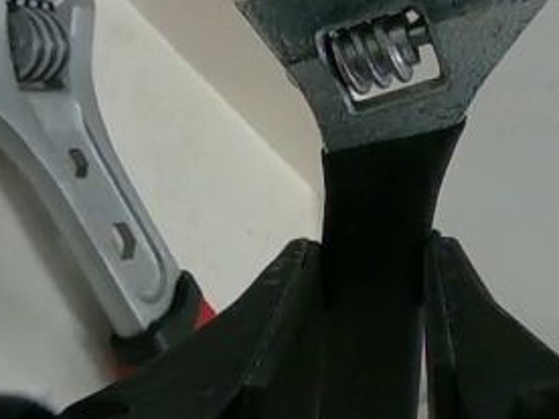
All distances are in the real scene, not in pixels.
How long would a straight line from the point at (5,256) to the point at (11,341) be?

17 millimetres

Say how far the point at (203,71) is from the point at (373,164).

139 millimetres

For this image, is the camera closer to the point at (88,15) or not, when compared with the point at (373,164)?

No

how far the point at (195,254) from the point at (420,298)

108 millimetres

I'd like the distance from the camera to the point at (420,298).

142 millimetres

